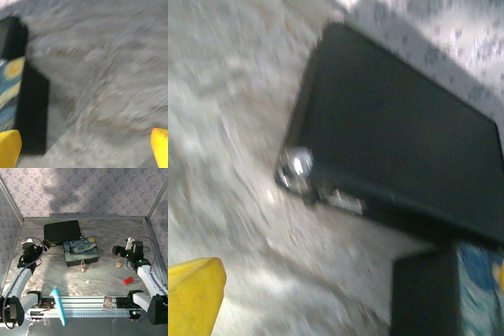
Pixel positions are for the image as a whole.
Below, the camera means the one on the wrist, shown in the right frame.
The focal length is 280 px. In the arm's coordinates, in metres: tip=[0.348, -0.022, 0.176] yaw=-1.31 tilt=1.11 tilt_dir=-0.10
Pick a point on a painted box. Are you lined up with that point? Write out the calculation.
Painted box: at (479, 287)
Where the gripper would land, going straight down: (238, 302)
Gap right in the image ~ 0.166 m
Gap up in the image ~ 0.013 m
Image right, in the arm's axes = (cos(yaw), sin(yaw)) = (cos(-1.31), sin(-1.31)) = (0.258, -0.966)
Image up, in the arm's axes = (-sin(yaw), cos(yaw)) = (0.966, 0.258)
Move = gap right * image right + gap up * image up = 0.166 * (0.258, -0.966) + 0.013 * (0.966, 0.258) = (0.055, -0.157) m
Goal = tip + move = (0.348, -0.022) + (0.055, -0.157) = (0.403, -0.179) m
Length of the move = sqrt(0.055**2 + (-0.157)**2) = 0.166 m
Lined up (within 0.02 m)? 0.166 >= 0.02, so no
